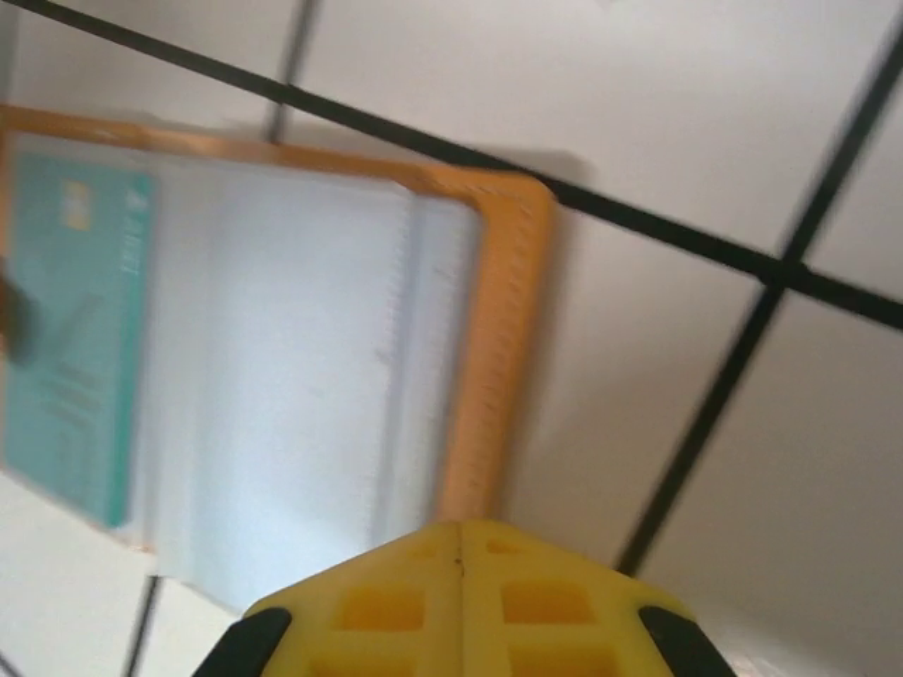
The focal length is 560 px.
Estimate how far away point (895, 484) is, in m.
0.078
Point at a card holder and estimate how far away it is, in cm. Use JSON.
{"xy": [284, 354], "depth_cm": 9.6}
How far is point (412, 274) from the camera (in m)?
0.086
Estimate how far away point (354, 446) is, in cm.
10.4
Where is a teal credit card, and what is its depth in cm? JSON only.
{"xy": [71, 340], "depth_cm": 13.9}
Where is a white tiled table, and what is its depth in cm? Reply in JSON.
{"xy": [677, 99], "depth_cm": 8.5}
